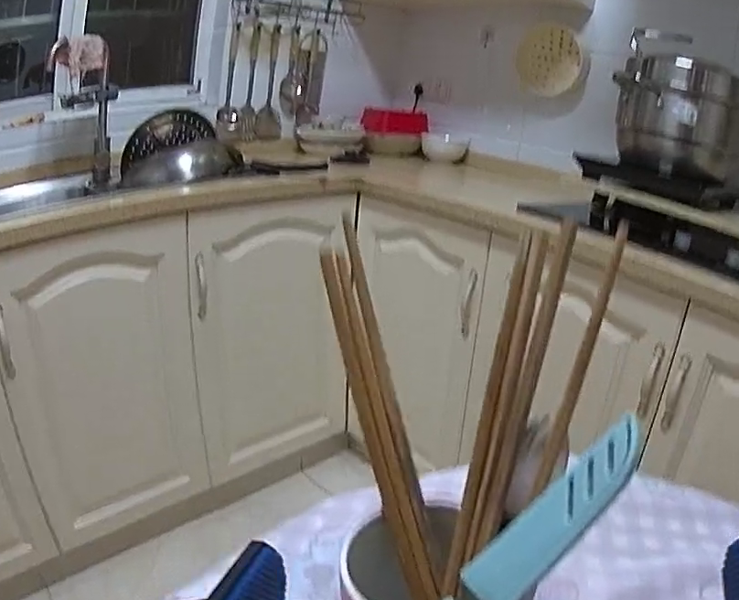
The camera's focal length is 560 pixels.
camera proximity the point at (x=71, y=88) vs the point at (x=28, y=257): point at (x=28, y=257)
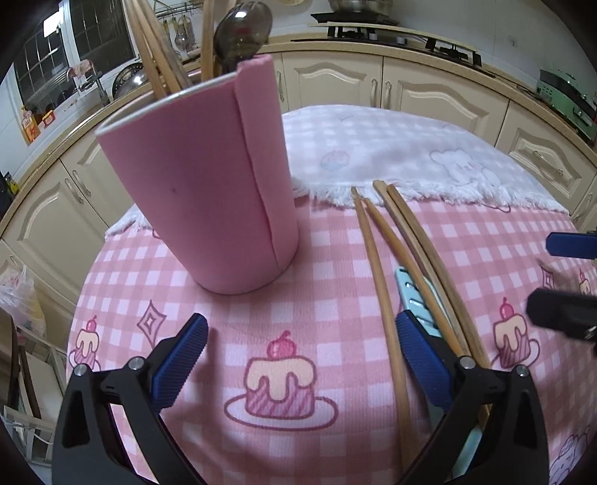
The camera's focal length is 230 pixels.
camera proximity the point at (x=265, y=132) vs the point at (x=420, y=169): point at (x=265, y=132)
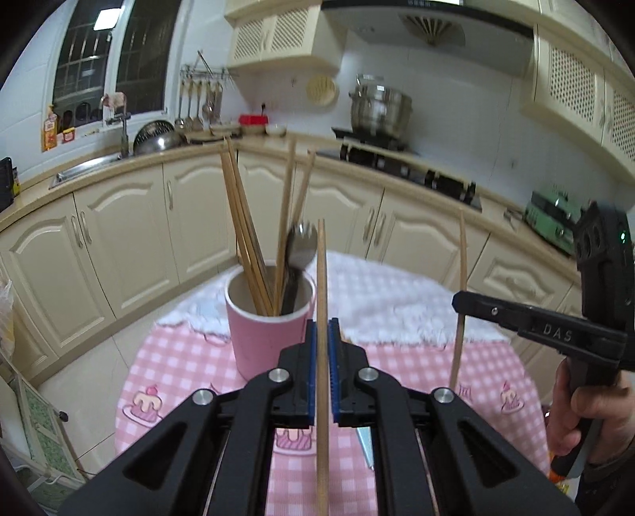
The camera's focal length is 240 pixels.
camera proximity the point at (x=403, y=286) vs the point at (x=338, y=94): point at (x=403, y=286)
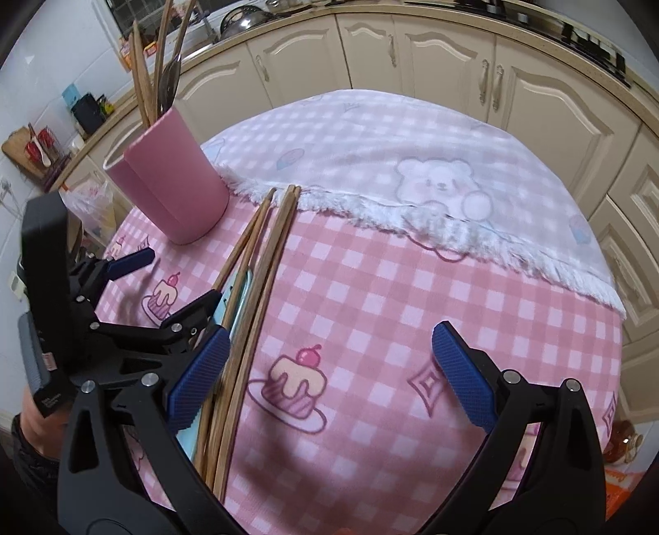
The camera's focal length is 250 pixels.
camera proximity the point at (x=237, y=403) vs the point at (x=219, y=364): point at (x=219, y=364)
